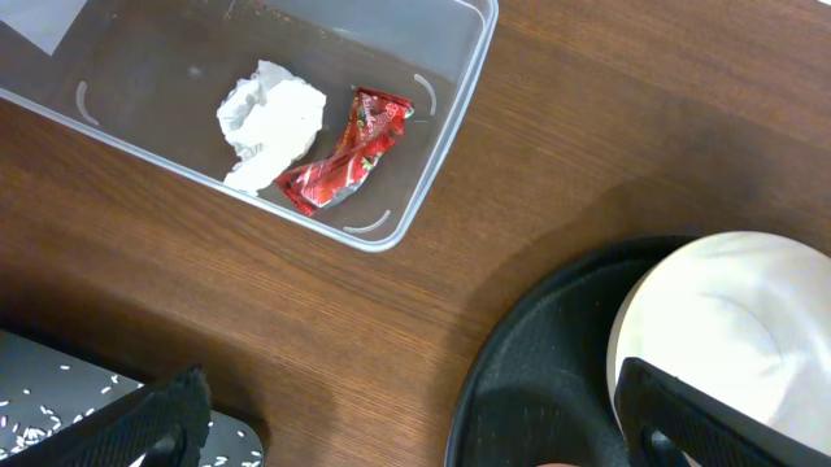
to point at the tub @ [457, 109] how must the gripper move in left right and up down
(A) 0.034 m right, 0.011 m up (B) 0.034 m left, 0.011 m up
(A) 0.034 m right, 0.011 m up
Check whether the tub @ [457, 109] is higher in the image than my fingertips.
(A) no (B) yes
(B) yes
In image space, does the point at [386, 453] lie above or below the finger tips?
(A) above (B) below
(B) below
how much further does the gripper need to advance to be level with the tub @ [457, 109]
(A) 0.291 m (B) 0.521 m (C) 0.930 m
(A) 0.291 m
